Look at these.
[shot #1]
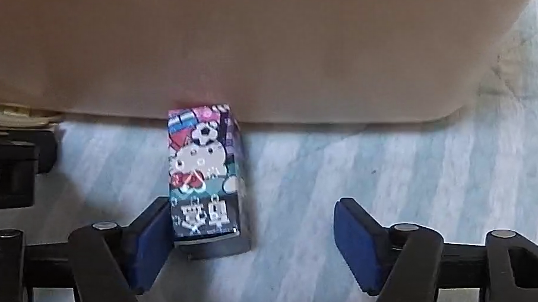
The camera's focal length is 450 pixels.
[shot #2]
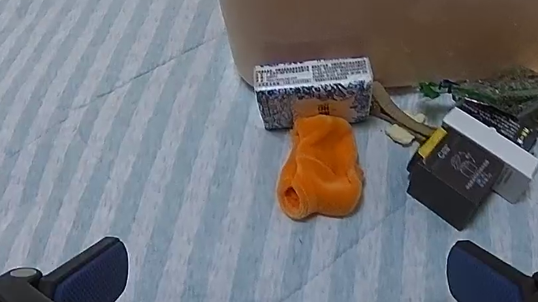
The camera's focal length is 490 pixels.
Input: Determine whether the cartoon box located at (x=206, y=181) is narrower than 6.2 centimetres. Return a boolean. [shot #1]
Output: True
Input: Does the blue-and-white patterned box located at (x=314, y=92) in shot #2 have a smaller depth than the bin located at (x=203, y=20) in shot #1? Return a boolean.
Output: False
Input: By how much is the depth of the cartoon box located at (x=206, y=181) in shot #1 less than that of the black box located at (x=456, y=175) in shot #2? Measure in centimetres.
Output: 9.5 centimetres.
